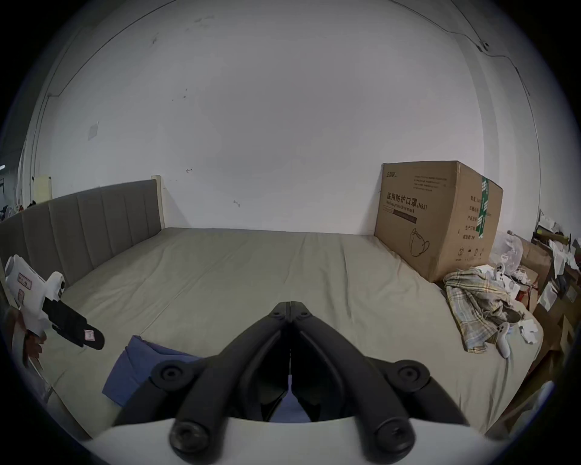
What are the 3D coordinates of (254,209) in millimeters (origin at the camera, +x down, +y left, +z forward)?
(-144, 220, 1045)

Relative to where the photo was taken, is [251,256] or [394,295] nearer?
[394,295]

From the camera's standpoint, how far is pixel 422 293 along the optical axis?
0.472 metres

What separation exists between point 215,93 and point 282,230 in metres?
1.008

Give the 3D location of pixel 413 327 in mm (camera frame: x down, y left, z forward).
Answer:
(252, -327, 336)

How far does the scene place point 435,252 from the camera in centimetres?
53.5

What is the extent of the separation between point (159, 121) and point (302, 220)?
1249 mm

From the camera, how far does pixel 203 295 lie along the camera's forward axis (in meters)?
0.437

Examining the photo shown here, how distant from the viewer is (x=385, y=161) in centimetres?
96.2

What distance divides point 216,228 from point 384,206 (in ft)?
3.590

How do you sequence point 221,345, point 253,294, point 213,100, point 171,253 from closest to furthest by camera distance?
point 221,345 → point 253,294 → point 171,253 → point 213,100

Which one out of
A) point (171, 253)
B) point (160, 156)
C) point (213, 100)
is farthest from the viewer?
point (160, 156)

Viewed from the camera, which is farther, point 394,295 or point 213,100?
point 213,100

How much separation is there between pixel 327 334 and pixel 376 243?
1002mm

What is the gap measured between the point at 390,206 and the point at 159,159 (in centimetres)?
155.3

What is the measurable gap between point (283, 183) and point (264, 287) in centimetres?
67.6

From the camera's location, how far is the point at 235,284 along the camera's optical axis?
513 mm

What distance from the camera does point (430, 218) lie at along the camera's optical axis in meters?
0.573

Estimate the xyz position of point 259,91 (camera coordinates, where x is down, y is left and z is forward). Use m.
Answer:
(-0.856, 0.186, 0.804)

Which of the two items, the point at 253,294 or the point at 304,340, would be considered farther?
the point at 253,294

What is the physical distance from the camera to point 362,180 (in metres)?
1.004

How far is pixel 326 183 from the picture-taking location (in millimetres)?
1006

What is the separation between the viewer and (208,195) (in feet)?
3.293
